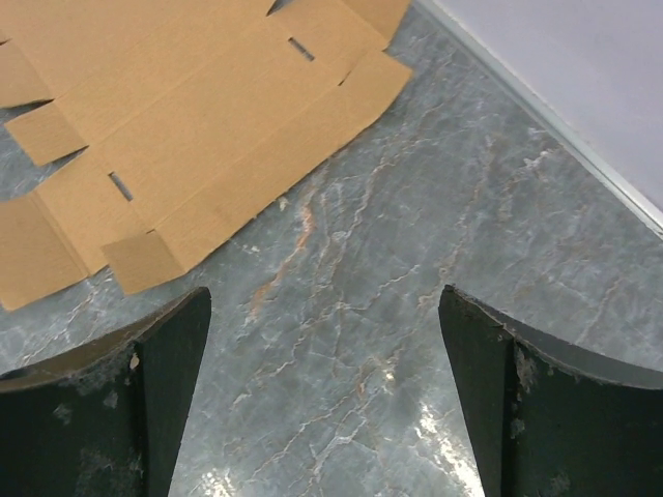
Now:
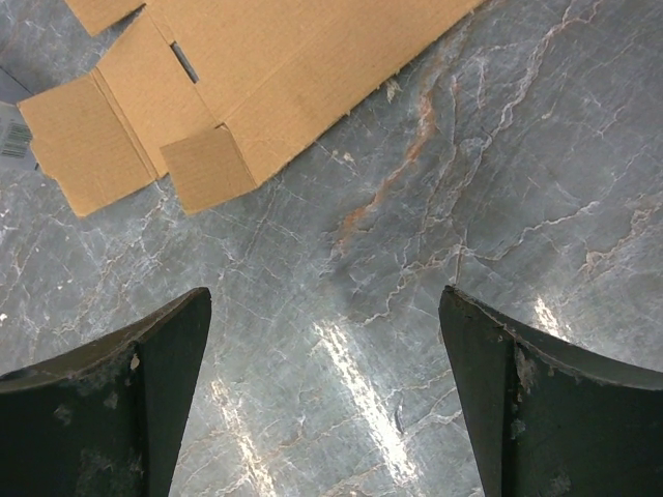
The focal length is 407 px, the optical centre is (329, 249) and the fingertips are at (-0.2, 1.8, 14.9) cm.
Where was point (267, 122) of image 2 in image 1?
[192, 226]
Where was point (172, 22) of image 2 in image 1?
[111, 159]
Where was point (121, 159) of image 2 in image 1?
[54, 261]
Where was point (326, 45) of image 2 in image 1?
[236, 175]
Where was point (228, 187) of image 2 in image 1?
[161, 274]
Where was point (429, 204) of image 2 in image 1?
[315, 276]
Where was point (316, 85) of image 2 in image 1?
[230, 200]
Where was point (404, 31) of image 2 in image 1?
[289, 167]
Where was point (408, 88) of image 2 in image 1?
[294, 202]
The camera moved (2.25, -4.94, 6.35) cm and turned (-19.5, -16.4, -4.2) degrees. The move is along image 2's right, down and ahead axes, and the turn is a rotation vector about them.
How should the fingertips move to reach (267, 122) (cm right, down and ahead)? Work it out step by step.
In image 1: (192, 226)
Lens distortion: small
Corrected for the turn = (192, 226) rotated by (19.5, 16.4, 4.2) degrees = (316, 77)
Parallax in x = 316 - 267 = 49 px
Pixels from centre = 316 - 329 = -13 px
Depth = (focal length * move right - pixels from centre * move ahead) / parallax = (407 * 2.25 - (-13) * 6.35) / 49 = (915.75 - (-82.55)) / 49 = 998.3 / 49 = 20.4 cm
Right of the camera = (x - centre x) * depth / focal length = (267 - 329) * 20.4 / 407 = -3.1 cm
Down from the camera = (y - centre y) * depth / focal length = (122 - 249) * 20.4 / 407 = -6.4 cm
Offset = (right, down, depth) - fingertips = (-3.1, -6.4, 20.4) - (-0.2, 1.8, 14.9) = (-2.9, -8.2, 5.5) cm
Between the fingers? no
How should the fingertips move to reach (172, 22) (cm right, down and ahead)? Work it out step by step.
In image 1: (111, 159)
Lens distortion: small
Corrected for the turn = (111, 159) rotated by (19.5, 16.4, 4.2) degrees = (237, 1)
Parallax in x = 237 - 172 = 65 px
Pixels from centre = 237 - 329 = -92 px
Depth = (focal length * move right - pixels from centre * move ahead) / parallax = (407 * 2.25 - (-92) * 6.35) / 65 = (915.75 - (-584.2)) / 65 = 1499.95 / 65 = 23.1 cm
Right of the camera ~ -9.1 cm
Down from the camera ~ -13.1 cm
Offset = (right, down, depth) - fingertips = (-9.1, -13.1, 23.1) - (-0.2, 1.8, 14.9) = (-8.9, -14.9, 8.2) cm
Between the fingers? no
